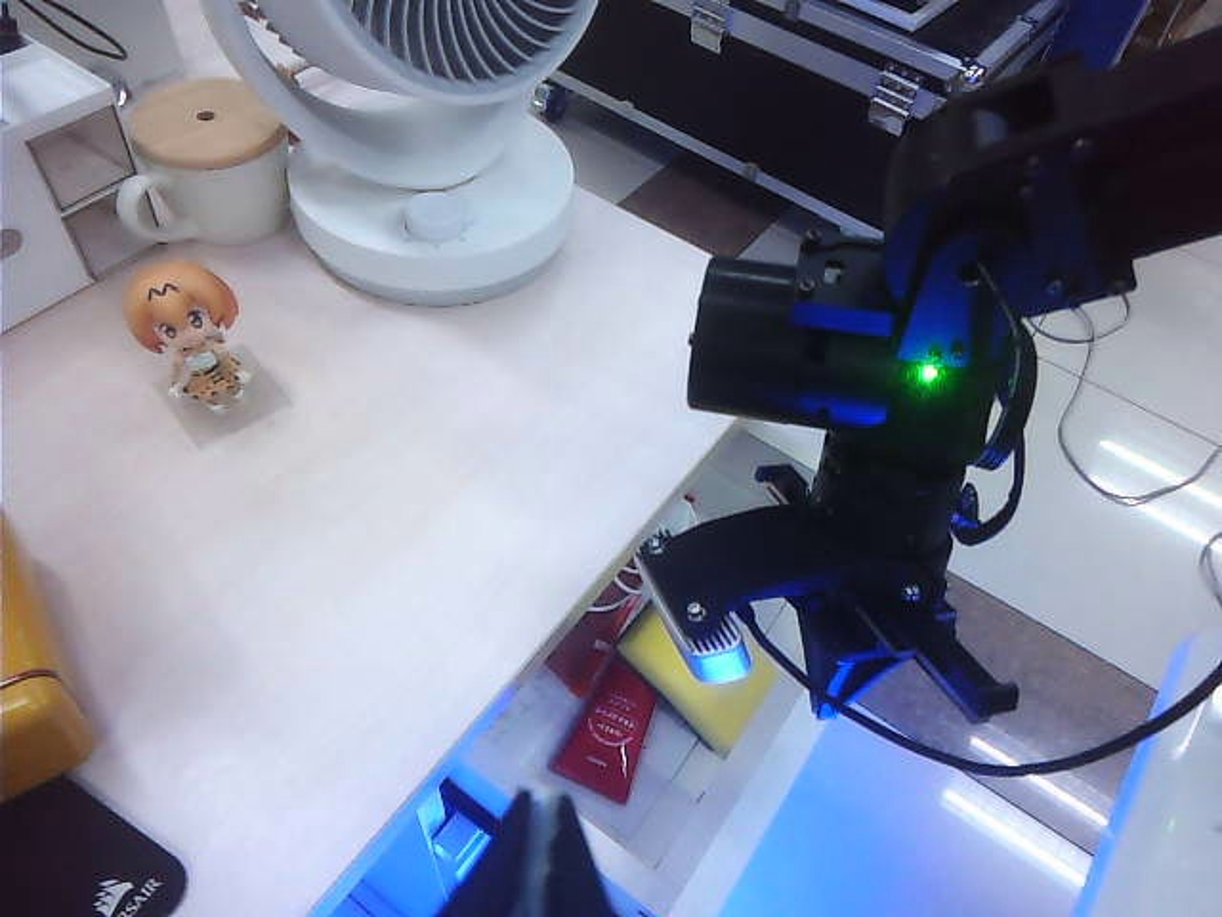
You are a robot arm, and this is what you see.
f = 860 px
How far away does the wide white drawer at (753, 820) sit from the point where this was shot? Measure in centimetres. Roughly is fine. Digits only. 45
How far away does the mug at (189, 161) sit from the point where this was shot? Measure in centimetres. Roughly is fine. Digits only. 57
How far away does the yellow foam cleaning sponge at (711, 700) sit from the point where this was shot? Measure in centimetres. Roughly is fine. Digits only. 59
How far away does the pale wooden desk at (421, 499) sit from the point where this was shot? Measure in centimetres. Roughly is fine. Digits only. 52
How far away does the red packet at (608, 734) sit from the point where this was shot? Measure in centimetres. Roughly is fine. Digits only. 59
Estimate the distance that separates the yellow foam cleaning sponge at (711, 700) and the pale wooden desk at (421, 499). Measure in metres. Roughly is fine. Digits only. 0.24
